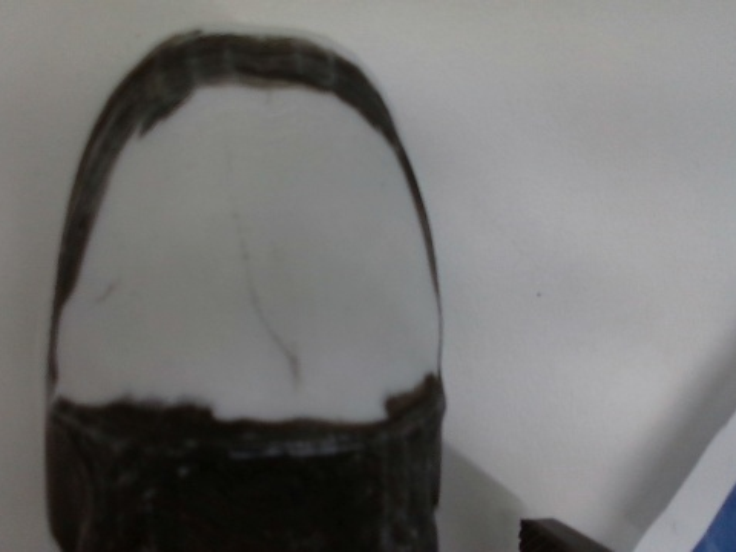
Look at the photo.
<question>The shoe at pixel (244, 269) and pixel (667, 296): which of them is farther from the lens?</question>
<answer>It would be pixel (667, 296).</answer>
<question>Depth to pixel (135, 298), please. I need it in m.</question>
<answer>Pixel (135, 298) sits about 0.087m away.</answer>
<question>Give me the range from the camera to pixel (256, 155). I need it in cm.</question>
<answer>Somewhere near 9.1cm.</answer>
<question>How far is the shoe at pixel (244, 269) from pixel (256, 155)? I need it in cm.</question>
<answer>Roughly 1.6cm in a straight line.</answer>
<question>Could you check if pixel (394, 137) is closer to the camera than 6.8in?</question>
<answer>yes</answer>
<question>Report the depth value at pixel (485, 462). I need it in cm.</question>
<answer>About 13.0cm.</answer>
